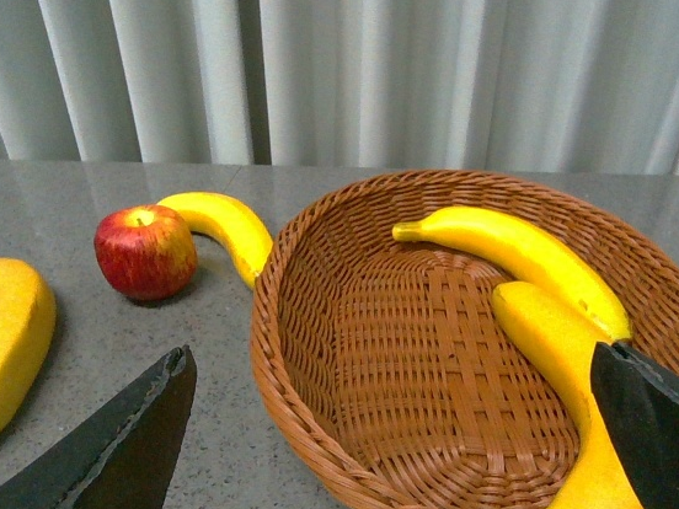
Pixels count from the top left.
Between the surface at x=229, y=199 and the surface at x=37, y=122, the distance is 0.37 m.
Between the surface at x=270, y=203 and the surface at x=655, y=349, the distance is 0.37 m.
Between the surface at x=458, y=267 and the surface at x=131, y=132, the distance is 0.49 m.
